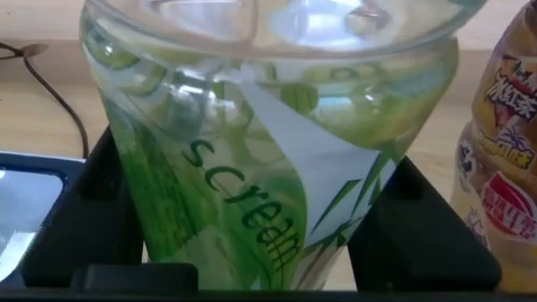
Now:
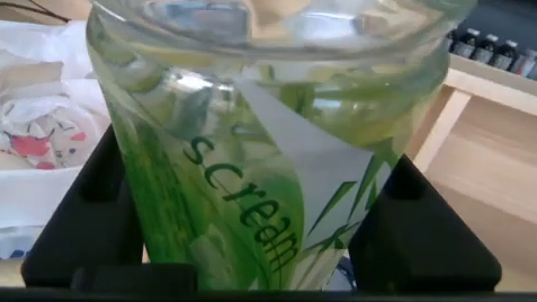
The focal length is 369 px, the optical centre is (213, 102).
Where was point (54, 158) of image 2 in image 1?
out of view
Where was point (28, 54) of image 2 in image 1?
out of view
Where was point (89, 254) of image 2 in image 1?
on the gripper
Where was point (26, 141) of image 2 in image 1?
out of view
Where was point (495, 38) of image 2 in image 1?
out of view
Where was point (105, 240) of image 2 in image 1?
on the gripper
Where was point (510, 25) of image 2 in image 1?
out of view
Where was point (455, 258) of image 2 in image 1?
on the gripper
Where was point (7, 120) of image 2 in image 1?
out of view
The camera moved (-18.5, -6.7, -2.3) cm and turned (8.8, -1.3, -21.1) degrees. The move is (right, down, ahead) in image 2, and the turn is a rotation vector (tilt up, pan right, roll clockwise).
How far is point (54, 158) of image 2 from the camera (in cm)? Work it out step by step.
Same point in image 1: out of view, so can't triangulate
Estimated depth: about 35.8 cm
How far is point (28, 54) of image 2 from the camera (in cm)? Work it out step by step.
Same point in image 1: out of view, so can't triangulate
Estimated depth: about 41.0 cm
